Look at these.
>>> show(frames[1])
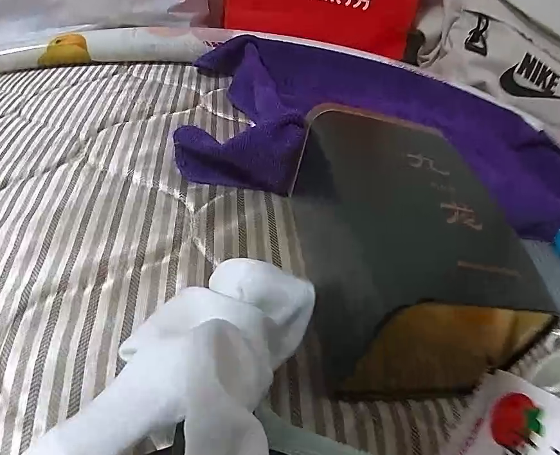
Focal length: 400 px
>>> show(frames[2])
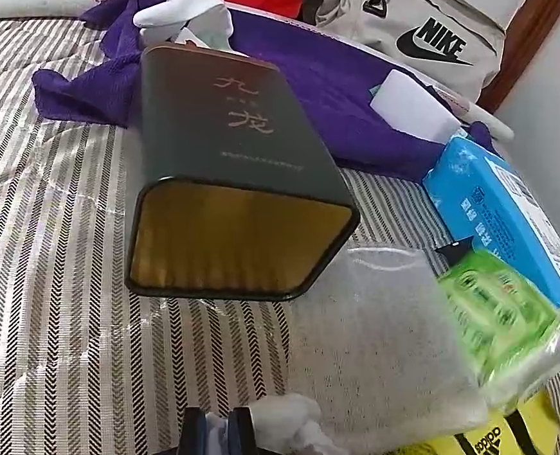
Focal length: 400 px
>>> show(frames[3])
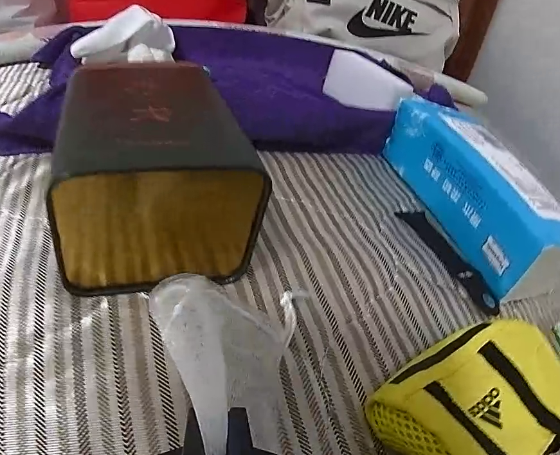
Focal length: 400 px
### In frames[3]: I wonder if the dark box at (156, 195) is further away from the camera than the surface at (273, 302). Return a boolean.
false

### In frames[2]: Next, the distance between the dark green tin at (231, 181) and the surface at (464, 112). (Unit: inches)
22.1 in

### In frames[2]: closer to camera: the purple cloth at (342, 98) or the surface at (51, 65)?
the surface at (51, 65)

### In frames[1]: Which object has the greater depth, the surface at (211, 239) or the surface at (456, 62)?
the surface at (456, 62)

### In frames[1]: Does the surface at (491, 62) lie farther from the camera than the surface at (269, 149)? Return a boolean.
true

